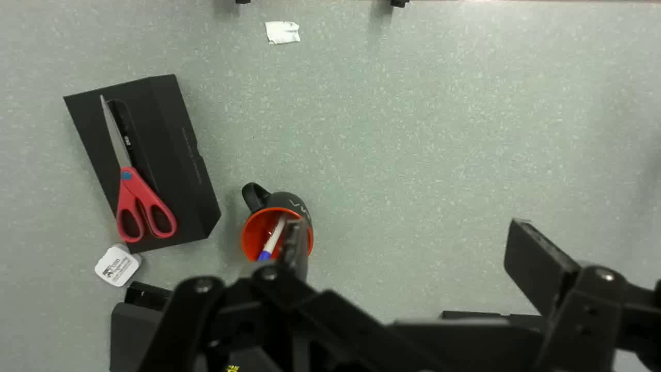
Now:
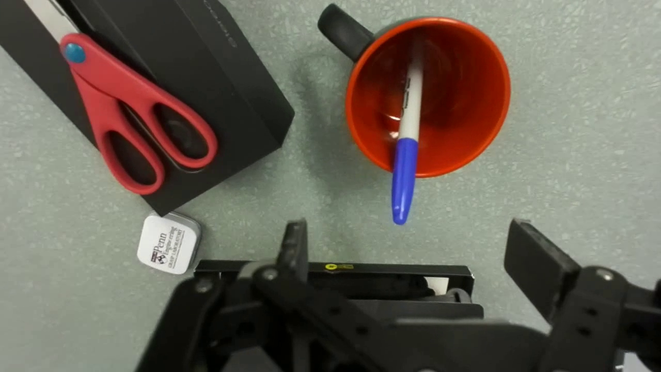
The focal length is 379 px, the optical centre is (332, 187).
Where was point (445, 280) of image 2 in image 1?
hidden
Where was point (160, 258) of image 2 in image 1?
[109, 273]
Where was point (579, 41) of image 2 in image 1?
[366, 224]
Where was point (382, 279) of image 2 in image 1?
hidden
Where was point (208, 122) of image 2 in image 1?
[175, 218]
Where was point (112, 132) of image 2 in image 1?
[126, 210]
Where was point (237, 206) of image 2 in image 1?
[170, 255]
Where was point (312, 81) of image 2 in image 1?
[235, 203]
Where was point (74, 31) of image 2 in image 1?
[130, 166]
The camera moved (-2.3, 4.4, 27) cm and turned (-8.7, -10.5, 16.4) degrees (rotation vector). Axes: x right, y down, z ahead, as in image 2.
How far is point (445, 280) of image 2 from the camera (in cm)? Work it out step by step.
Same point in image 1: hidden, so can't triangulate
Depth by eye ~ 34.6 cm
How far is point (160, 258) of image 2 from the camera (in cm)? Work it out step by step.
Same point in image 1: (109, 273)
Lens distortion: small
Corrected for the turn = (109, 273) rotated by (8.7, 10.5, -16.4) degrees = (220, 254)
Shift in x = 220 - 160 = 60 px
Pixels from centre = 220 - 332 = -112 px
Depth = (focal length * move right - pixels from centre * move ahead) / shift = (379 * (-2.3) - (-112) * 27) / 60 = (-871.7 - (-3024)) / 60 = 2152.3 / 60 = 35.9 cm
